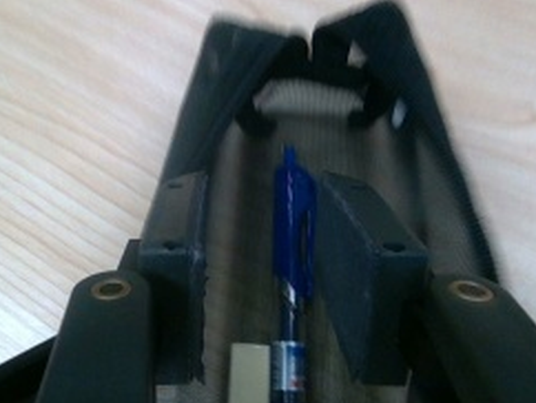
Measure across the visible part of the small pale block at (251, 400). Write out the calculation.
Real size ≈ 1.3 cm
Endpoints: (227, 400), (269, 400)
Size in pixels = 269 − 227 = 42 px
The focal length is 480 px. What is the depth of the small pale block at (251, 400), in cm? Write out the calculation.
Depth = focal length × real size / size in pixels = 480 × 1.3 / 42 = 14.9 cm
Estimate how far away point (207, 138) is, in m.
0.122
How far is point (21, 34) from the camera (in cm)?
24.7
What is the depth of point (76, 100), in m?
0.225
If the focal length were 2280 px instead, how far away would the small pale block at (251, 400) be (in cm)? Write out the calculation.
Depth = focal length × real size / size in pixels = 2280 × 1.3 / 42 = 70.6 cm
